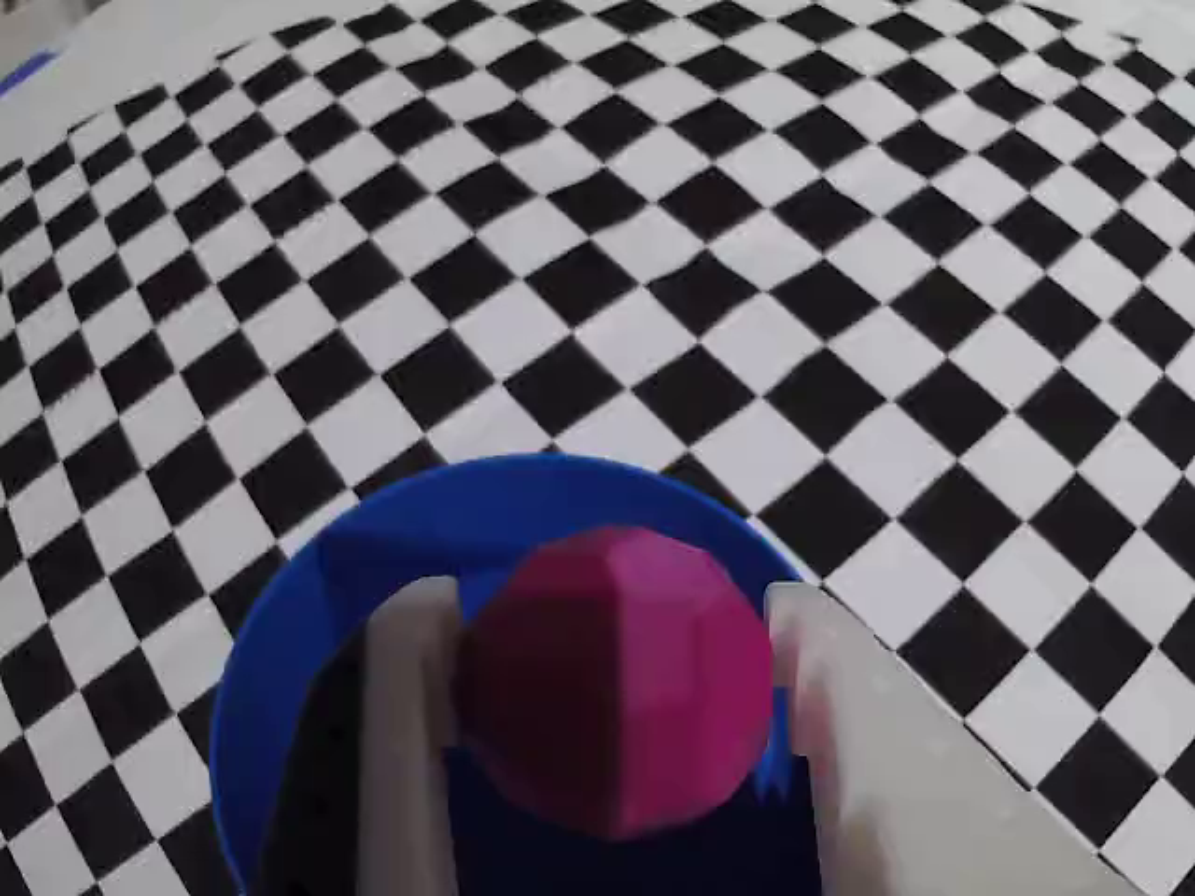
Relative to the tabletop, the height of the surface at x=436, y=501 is 3.2 cm.
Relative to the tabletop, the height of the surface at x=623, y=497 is 3.4 cm.
